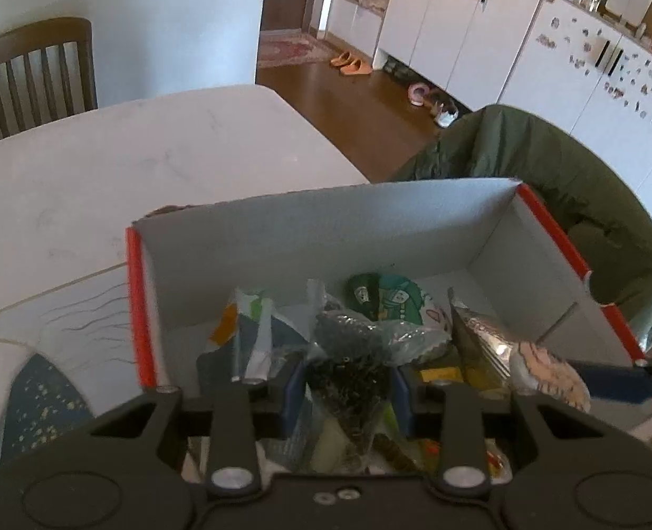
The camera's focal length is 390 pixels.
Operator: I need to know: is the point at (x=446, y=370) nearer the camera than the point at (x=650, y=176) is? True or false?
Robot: True.
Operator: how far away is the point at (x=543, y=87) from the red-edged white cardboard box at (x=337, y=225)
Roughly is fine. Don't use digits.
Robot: One hundred seventy-six centimetres.
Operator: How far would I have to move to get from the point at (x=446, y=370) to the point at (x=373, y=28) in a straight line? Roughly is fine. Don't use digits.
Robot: Two hundred sixty-one centimetres.
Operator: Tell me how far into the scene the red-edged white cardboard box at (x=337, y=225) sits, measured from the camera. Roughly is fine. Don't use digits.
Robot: Twenty-six centimetres.
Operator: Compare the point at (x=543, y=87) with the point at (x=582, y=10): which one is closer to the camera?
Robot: The point at (x=582, y=10).
